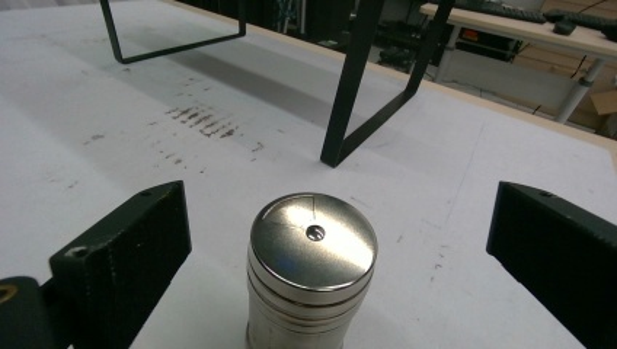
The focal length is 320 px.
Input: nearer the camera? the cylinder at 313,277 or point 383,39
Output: the cylinder at 313,277
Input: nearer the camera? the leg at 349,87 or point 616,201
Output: the leg at 349,87
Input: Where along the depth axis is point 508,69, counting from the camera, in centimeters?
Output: roughly 147.5cm
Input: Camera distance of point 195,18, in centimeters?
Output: roughly 56.4cm
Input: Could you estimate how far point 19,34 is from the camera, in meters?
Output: roughly 0.409m
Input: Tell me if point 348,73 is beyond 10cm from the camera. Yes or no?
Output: yes
